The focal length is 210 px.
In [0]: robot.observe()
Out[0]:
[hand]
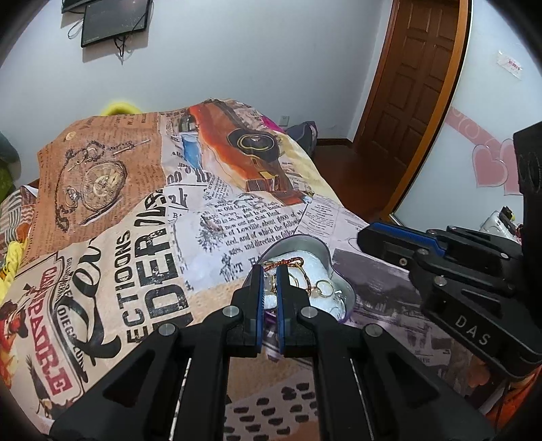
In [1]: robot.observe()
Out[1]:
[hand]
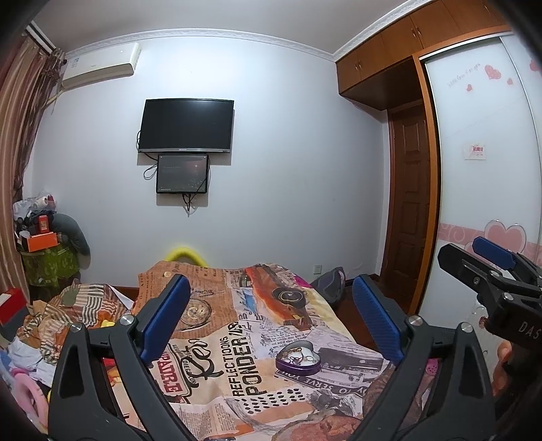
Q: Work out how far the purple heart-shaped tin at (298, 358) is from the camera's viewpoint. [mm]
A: 396
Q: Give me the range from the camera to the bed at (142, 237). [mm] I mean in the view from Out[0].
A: 199
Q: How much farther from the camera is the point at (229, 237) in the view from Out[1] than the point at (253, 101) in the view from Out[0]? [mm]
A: 330
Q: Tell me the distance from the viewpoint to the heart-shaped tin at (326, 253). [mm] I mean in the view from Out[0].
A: 200
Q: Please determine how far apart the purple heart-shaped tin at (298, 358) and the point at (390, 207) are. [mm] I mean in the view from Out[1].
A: 2114
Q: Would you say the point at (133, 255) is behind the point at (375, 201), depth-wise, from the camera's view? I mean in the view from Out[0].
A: no
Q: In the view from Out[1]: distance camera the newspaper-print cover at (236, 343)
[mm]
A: 459
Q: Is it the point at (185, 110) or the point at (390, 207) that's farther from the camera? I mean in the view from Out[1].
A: point at (390, 207)
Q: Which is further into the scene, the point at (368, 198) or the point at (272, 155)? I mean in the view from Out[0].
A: point at (368, 198)
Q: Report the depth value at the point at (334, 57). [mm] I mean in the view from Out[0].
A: 1262
